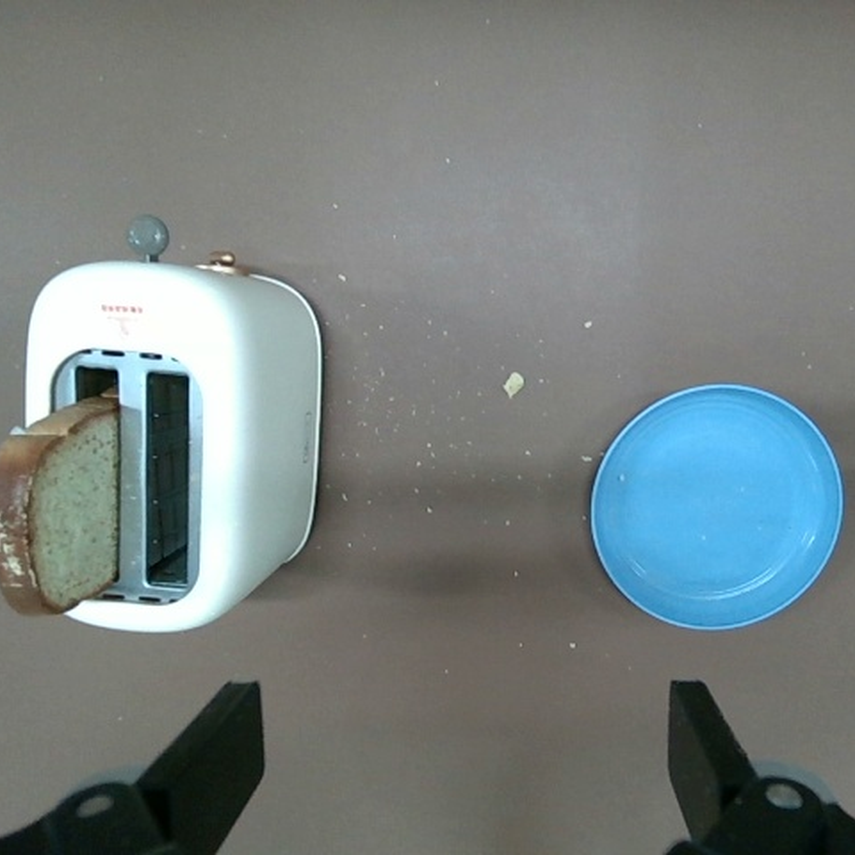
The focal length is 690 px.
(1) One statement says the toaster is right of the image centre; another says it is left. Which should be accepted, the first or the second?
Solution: The second
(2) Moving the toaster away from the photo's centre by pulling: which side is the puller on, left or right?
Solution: Left
